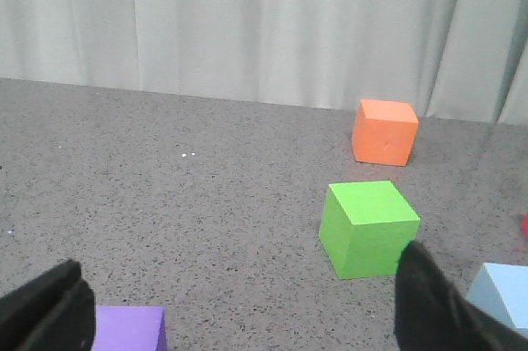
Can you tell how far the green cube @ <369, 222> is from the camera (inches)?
14
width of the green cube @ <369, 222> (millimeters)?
90
